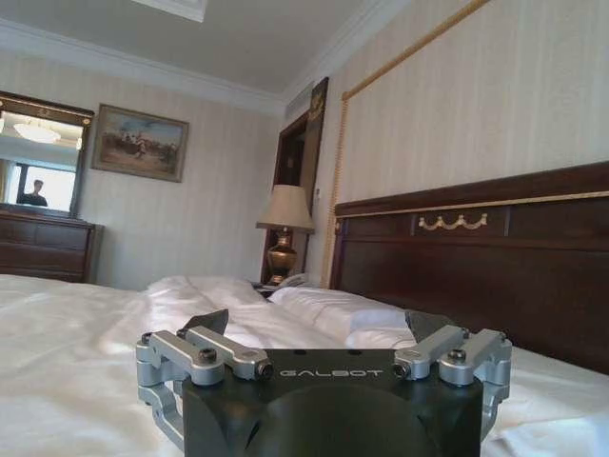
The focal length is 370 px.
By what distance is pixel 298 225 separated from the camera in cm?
257.8

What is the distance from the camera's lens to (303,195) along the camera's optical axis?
2699mm

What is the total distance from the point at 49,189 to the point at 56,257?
0.743 m

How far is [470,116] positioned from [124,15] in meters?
2.763

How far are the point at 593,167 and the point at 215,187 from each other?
3301 mm

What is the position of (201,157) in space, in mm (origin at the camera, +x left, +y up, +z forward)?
(1024, 733, 3770)

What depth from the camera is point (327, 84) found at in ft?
9.768

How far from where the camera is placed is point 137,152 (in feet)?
11.618

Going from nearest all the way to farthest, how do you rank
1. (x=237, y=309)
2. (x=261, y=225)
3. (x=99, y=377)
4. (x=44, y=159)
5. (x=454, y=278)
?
(x=99, y=377) < (x=237, y=309) < (x=454, y=278) < (x=261, y=225) < (x=44, y=159)

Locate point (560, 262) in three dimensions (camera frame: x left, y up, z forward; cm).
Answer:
(-73.0, -9.3, 104.4)

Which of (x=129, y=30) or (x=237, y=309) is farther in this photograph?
(x=129, y=30)

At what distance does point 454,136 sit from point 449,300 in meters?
0.682

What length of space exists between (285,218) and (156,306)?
1.544 metres

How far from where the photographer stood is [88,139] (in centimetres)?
337.8

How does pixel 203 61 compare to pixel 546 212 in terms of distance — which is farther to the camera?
pixel 203 61

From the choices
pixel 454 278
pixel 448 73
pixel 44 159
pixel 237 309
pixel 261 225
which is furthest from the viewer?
pixel 44 159

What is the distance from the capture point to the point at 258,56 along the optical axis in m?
3.257

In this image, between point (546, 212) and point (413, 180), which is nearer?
point (546, 212)

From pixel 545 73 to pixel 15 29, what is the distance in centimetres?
402.0

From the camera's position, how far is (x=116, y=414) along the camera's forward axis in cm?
50.2

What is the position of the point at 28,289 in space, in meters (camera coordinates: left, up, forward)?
(0.948, -0.209, 1.268)

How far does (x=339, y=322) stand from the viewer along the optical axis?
1374 mm

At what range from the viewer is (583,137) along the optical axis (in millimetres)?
1068
